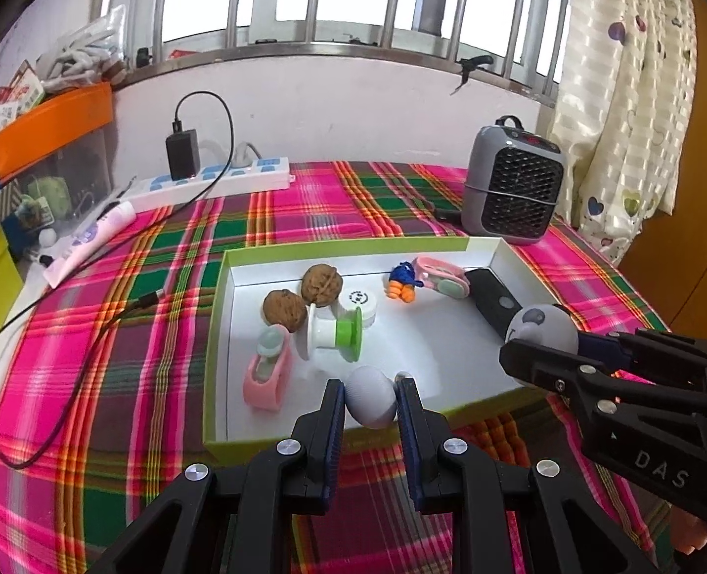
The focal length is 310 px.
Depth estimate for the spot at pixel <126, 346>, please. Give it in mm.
179
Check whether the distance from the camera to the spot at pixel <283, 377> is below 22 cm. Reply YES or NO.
YES
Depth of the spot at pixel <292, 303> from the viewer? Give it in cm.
19
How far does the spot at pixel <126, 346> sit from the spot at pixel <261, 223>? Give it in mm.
187
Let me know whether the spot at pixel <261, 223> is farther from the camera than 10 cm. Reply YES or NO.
YES
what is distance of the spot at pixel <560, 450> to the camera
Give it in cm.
14
